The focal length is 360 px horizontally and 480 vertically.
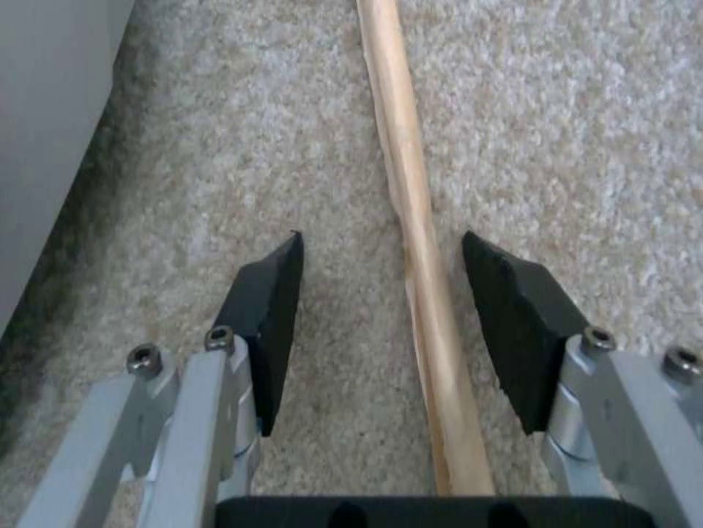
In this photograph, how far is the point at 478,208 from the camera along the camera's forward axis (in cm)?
14.8

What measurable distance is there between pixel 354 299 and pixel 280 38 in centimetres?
9.4

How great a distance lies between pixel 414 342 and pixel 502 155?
0.231ft

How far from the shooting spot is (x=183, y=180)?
154mm

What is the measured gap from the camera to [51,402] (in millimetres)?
143

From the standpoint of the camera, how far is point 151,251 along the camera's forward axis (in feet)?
0.494

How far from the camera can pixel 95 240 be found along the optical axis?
0.152m

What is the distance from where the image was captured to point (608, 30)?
0.501 feet

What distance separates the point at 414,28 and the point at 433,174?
0.052 meters

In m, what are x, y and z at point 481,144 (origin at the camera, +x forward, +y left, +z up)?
(0.151, -0.055, 0.039)

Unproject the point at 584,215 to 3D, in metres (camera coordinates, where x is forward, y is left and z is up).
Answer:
(0.147, -0.097, 0.016)

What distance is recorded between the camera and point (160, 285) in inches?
5.86

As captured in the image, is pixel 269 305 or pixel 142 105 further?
pixel 142 105

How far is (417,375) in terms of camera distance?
0.472ft

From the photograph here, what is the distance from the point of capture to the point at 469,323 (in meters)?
0.145

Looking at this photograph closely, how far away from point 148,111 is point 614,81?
0.203 m

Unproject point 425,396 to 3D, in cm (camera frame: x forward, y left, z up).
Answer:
(13.9, -2.9, -3.8)

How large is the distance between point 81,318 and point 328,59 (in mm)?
134

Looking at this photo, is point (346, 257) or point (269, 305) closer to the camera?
point (269, 305)

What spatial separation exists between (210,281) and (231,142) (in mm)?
46
